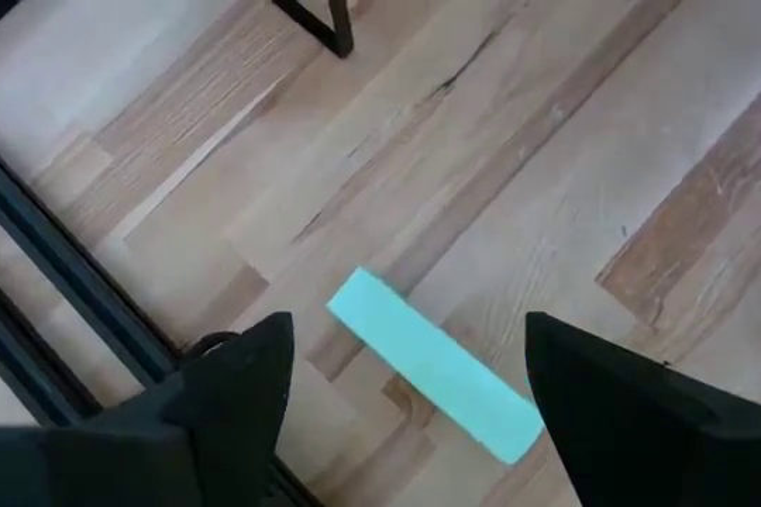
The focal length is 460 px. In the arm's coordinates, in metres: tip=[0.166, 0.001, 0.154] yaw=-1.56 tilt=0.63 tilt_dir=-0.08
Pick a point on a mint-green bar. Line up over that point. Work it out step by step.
Mint-green bar: pixel (436, 365)
Spot straight below the gripper: (371, 366)
Gap right in the picture ≈ 0.025 m
Gap up in the picture ≈ -0.002 m
Picture right, in the arm's axes = (cos(yaw), sin(yaw)) = (cos(-1.56), sin(-1.56)) = (0.011, -1.000)
Picture up, in the arm's axes = (-sin(yaw), cos(yaw)) = (1.000, 0.011)
Move = gap right × picture right + gap up × picture up = 0.025 × (0.011, -1.000) + (-0.002) × (1.000, 0.011) = (-0.002, -0.025) m
New position = tip + move = (0.166, 0.001) + (-0.002, -0.025) = (0.164, -0.024) m
Distance to move = √((-0.002)² + (-0.025)²) = 0.025 m
Lined up to begin with (within 0.02 m)? 0.025 ≥ 0.02, so no
